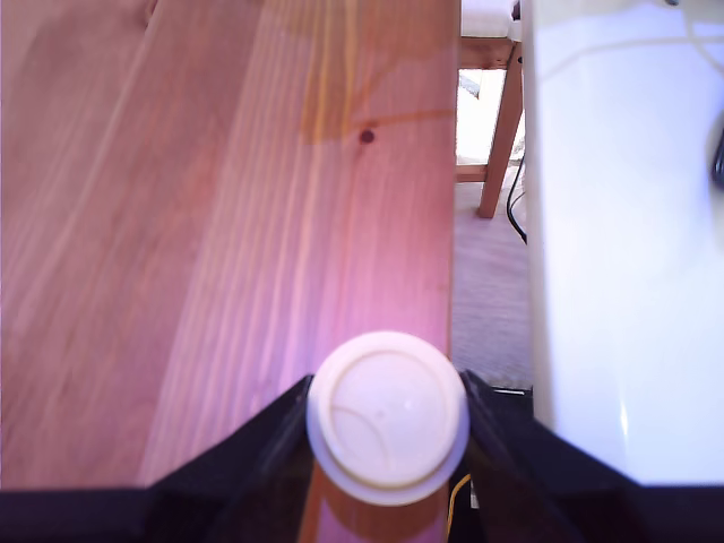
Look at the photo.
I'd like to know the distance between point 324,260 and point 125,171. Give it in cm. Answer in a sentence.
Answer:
From point 324,260 to point 125,171 it is 8.1 cm.
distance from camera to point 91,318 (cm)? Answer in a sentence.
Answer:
Looking through the camera, point 91,318 is about 16.2 cm away.
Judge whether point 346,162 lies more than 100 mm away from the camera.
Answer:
yes
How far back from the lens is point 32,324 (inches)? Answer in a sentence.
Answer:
Point 32,324 lies at roughly 6.3 in from the camera.
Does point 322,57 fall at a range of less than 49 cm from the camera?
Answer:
yes
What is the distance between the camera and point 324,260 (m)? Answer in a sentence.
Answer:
In this image, the depth of point 324,260 is roughly 0.171 m.
